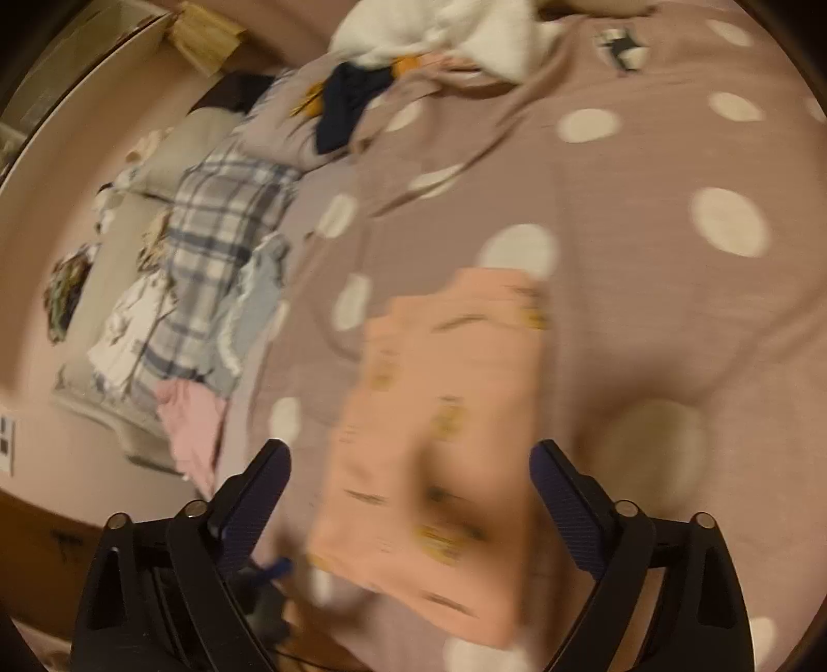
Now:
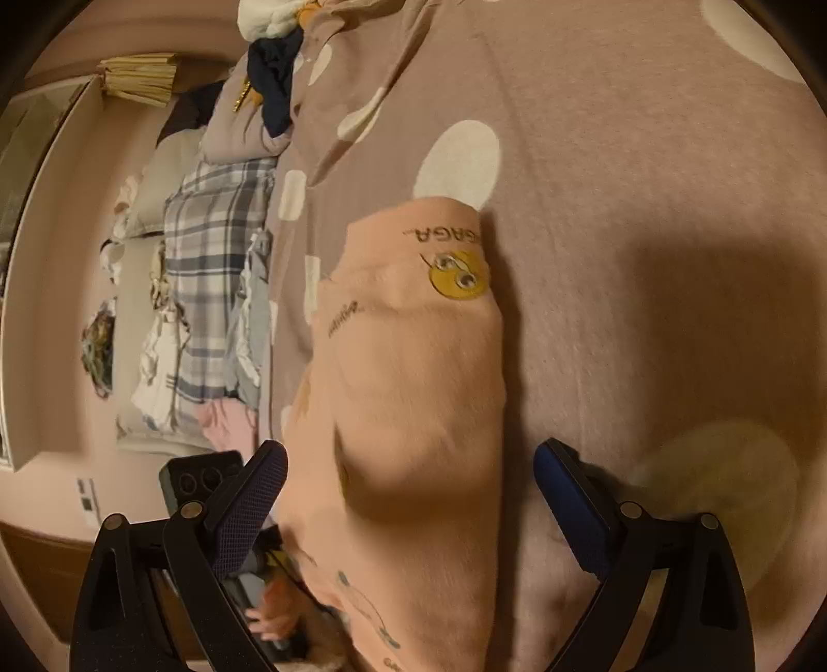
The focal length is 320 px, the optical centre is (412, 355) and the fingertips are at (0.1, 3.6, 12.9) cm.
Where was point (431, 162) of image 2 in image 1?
[499, 245]
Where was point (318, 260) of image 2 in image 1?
[367, 280]
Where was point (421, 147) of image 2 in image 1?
[487, 229]
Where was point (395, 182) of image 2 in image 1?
[458, 246]
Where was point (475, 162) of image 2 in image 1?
[532, 256]
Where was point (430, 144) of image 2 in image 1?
[496, 230]
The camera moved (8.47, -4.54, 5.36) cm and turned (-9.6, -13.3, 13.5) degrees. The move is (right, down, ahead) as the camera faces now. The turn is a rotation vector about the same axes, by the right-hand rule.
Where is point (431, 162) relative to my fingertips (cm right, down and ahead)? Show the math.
In image 1: (499, 245)
Lens distortion: large, but it mostly cancels out here
Without the rotation = (499, 245) rotated by (9.6, 13.3, -13.5) degrees = (555, 136)
Shift in x = 555 - 431 = 124 px
Pixels from centre = 555 - 412 = 143 px
Depth = (focal length * move right - pixels from centre * move ahead) / shift = (320 * 8.47 - 143 * 5.36) / 124 = (2710.4 - 766.48) / 124 = 1943.92 / 124 = 15.7 cm
Right of the camera: about 1.0 cm
Down from the camera: about -10.9 cm
From the fingertips = (right, down, depth) - fingertips = (1.0, -10.9, 15.7) - (0.1, 3.6, 12.9) = (0.9, -14.5, 2.8) cm
Between the fingers? no
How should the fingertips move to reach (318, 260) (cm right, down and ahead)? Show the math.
In image 1: (367, 280)
Lens distortion: small
Without the rotation = (367, 280) rotated by (9.6, 13.3, -13.5) degrees = (417, 227)
Shift in x = 417 - 318 = 99 px
Pixels from centre = 417 - 412 = 5 px
Depth = (focal length * move right - pixels from centre * move ahead) / shift = (320 * 8.47 - 5 * 5.36) / 99 = (2710.4 - 26.8) / 99 = 2683.6 / 99 = 27.1 cm
Right of the camera: about -8.5 cm
Down from the camera: about -8.6 cm
From the fingertips = (right, down, depth) - fingertips = (-8.5, -8.6, 27.1) - (0.1, 3.6, 12.9) = (-8.6, -12.2, 14.2) cm
Between the fingers? no
